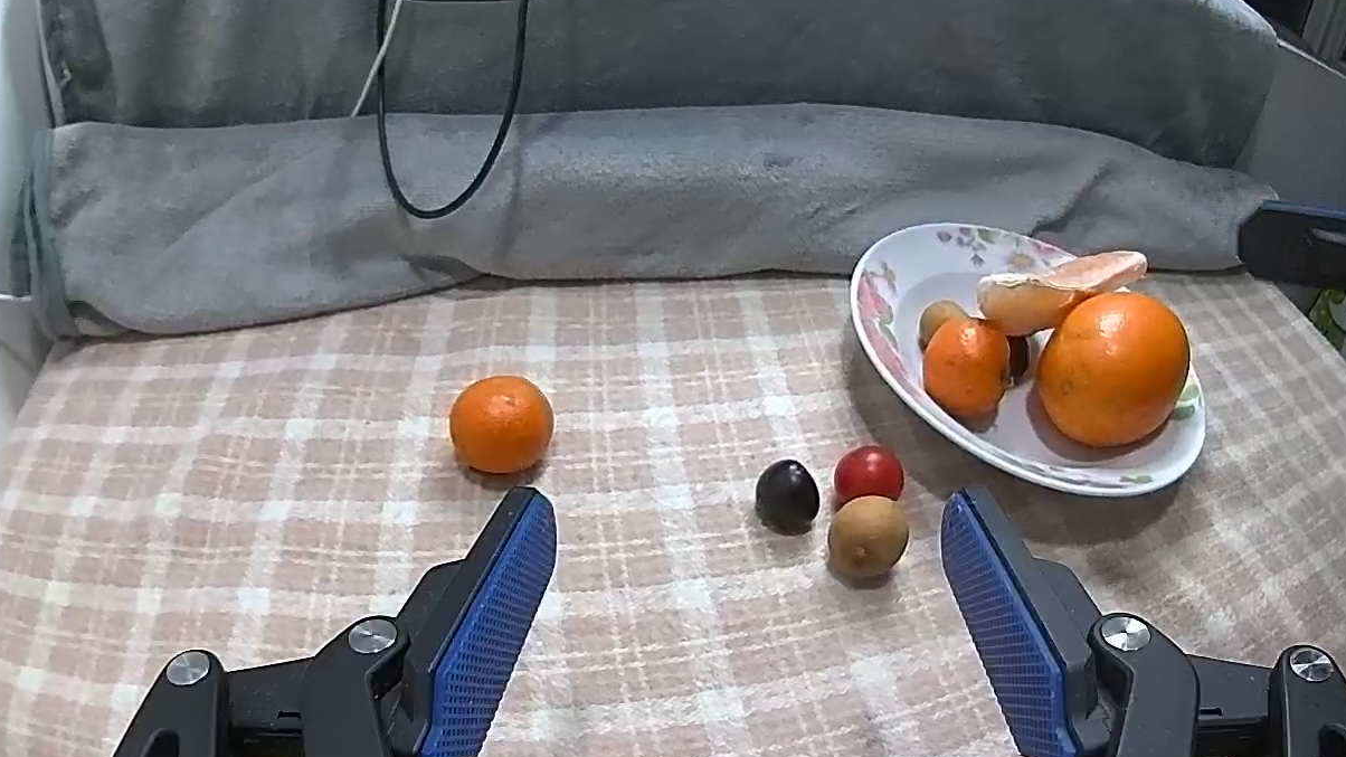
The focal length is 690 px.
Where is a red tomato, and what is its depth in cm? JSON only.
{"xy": [871, 470], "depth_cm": 23.1}
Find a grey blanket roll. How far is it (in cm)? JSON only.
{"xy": [162, 233], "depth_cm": 23.2}
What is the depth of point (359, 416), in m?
0.23
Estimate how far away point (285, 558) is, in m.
0.18
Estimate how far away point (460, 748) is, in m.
0.07
